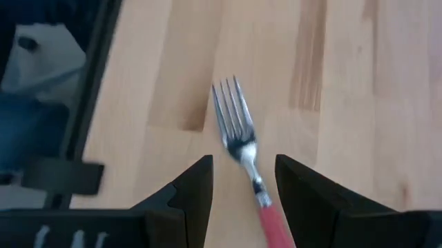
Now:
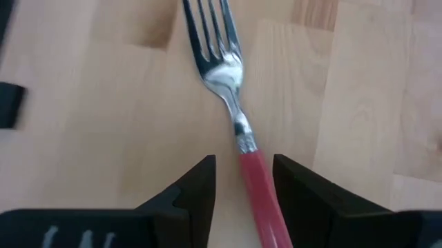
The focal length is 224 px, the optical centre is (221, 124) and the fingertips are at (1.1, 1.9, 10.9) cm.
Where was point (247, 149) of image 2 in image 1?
[264, 202]
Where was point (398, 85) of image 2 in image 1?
[369, 148]
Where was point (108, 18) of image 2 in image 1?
[159, 111]
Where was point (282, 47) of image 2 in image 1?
[284, 126]
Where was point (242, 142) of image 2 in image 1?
[260, 197]
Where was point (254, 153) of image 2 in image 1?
[269, 206]
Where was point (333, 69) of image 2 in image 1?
[321, 139]
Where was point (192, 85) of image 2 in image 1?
[220, 156]
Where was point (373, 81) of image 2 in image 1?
[351, 146]
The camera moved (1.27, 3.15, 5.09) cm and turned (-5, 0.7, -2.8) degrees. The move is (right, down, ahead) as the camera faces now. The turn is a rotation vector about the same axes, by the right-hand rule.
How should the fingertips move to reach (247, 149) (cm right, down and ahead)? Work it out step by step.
Same point in image 1: (264, 202)
Lens distortion: small
Corrected for the turn = (264, 202) rotated by (5, -0.7, 2.8) degrees = (257, 182)
Parallax in y = 182 − 149 = 33 px
Pixels from centre = 182 − 124 = 58 px
Depth = (focal length × move down − pixels from centre × move ahead) ÷ parallax = (224 × 3.15 − 58 × 5.09) ÷ 33 = (705.6 − 295.22) ÷ 33 = 410.38 ÷ 33 = 12.4 cm
Right of the camera = (x − centre x) × depth ÷ focal length = (247 − 221) × 12.4 ÷ 224 = 1.4 cm
Down from the camera = (y − centre y) × depth ÷ focal length = (149 − 124) × 12.4 ÷ 224 = 1.4 cm
Offset = (right, down, depth) − fingertips = (1.4, 1.4, 12.4) − (1.1, 1.9, 10.9) = (0.3, -0.5, 1.5) cm
Between the fingers? no
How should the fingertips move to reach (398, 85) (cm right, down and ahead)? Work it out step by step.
Same point in image 1: (369, 148)
Lens distortion: small
Corrected for the turn = (369, 148) rotated by (5, -0.7, 2.8) degrees = (363, 135)
Parallax in y = 135 − 85 = 50 px
Pixels from centre = 135 − 124 = 11 px
Depth = (focal length × move down − pixels from centre × move ahead) ÷ parallax = (224 × 3.15 − 11 × 5.09) ÷ 50 = (705.6 − 55.99) ÷ 50 = 649.61 ÷ 50 = 13.0 cm
Right of the camera = (x − centre x) × depth ÷ focal length = (398 − 221) × 13.0 ÷ 224 = 10.3 cm
Down from the camera = (y − centre y) × depth ÷ focal length = (85 − 124) × 13.0 ÷ 224 = -2.3 cm
Offset = (right, down, depth) − fingertips = (10.3, -2.3, 13.0) − (1.1, 1.9, 10.9) = (9.2, -4.2, 2.1) cm
Between the fingers? no
